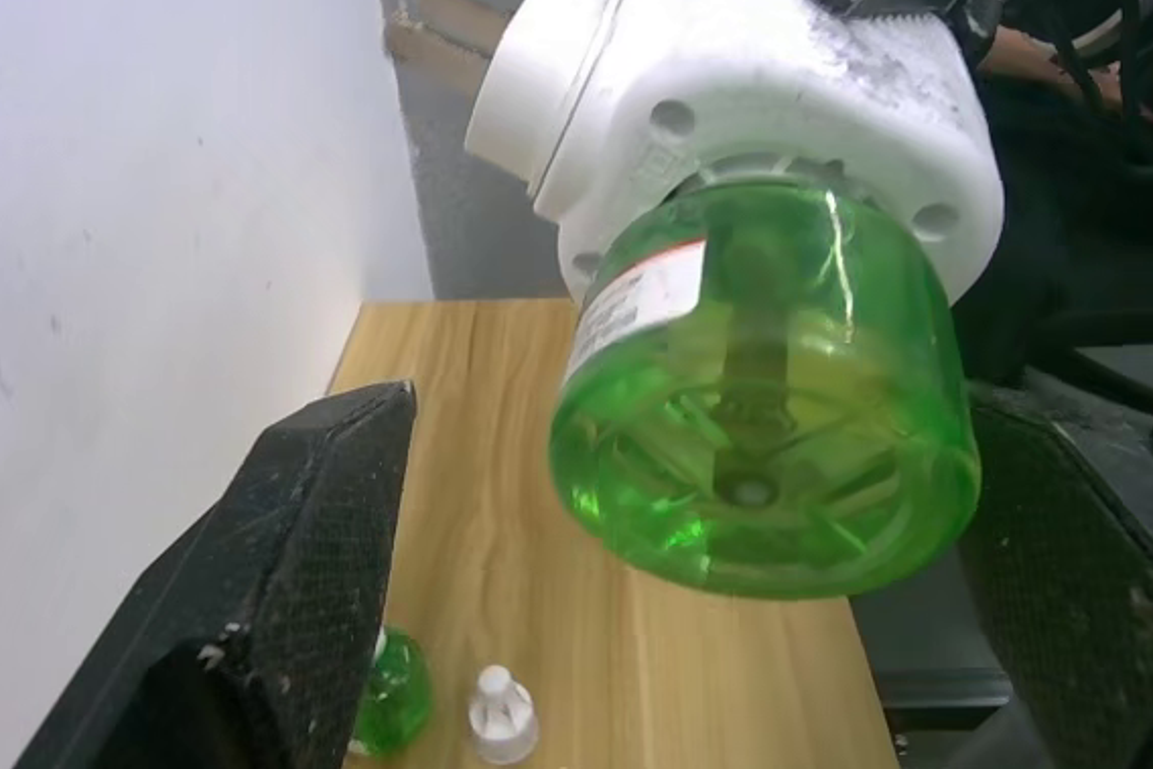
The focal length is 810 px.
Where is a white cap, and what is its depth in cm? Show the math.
Position in the image: (500, 713)
Edge pixels: (469, 715), (534, 715)
Apparent span = 534 − 469 = 65 px
True span ≈ 2.6 cm
Distance = focal length × true span ÷ apparent span = 810 × 2.6 ÷ 65 = 32.4 cm
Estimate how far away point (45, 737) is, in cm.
5.6
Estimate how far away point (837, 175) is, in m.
0.096
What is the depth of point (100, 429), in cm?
29.8
